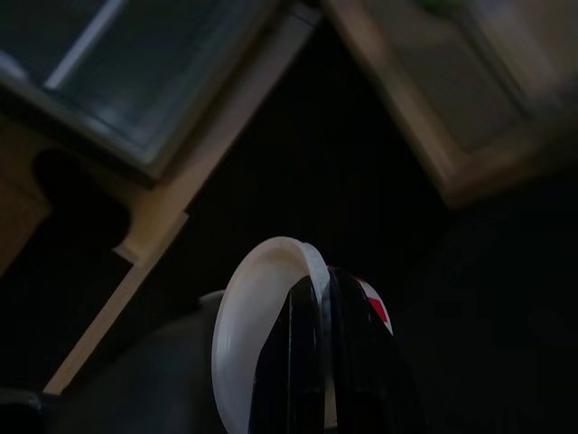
Looking through the camera, the white plate near 248,334 is about 139 millimeters away.
Pixel 155,211 has a depth from the camera of 636 millimeters.
As far as I can tell, pixel 321,377 is 70 millimeters from the camera.
The distance from the camera to pixel 437,133 exceeds that to pixel 261,288 by 400 millimeters.
